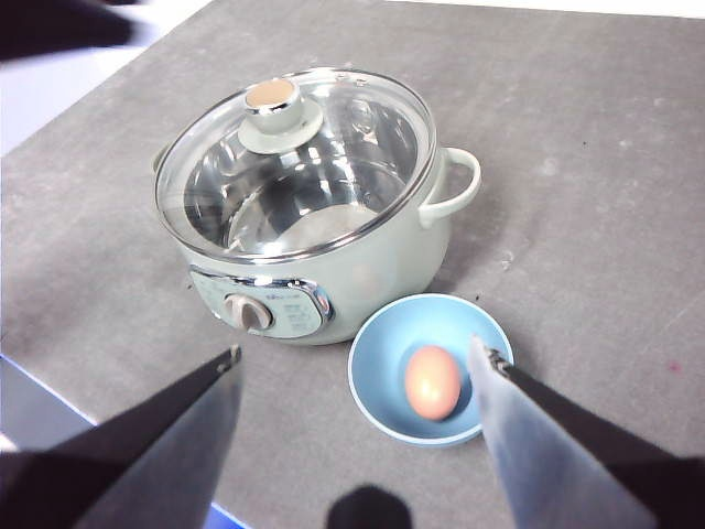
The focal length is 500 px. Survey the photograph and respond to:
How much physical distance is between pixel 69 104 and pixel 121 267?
44.2 centimetres

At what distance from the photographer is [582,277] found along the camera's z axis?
17.47 inches

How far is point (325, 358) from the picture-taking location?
1.450ft

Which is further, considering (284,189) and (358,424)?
(284,189)

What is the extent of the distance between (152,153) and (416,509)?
1.900 ft

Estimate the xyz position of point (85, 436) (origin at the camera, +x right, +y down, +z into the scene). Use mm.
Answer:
(-46, 29, 84)

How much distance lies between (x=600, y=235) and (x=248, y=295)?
0.328 m

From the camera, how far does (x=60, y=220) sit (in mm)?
640

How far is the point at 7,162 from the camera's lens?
2.482 feet

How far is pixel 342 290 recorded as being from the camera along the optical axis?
371mm

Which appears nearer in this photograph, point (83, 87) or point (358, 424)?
point (358, 424)

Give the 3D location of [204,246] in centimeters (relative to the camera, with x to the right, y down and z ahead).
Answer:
(-11.6, -1.2, 36.8)

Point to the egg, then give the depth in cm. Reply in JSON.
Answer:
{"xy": [431, 382], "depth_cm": 36.8}

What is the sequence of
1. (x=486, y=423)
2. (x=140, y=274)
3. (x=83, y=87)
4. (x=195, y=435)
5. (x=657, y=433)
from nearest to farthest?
1. (x=195, y=435)
2. (x=486, y=423)
3. (x=657, y=433)
4. (x=140, y=274)
5. (x=83, y=87)

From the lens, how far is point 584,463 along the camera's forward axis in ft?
0.266

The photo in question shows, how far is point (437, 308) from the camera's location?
40.0 cm

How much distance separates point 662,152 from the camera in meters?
0.515

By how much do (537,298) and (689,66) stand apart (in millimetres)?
384
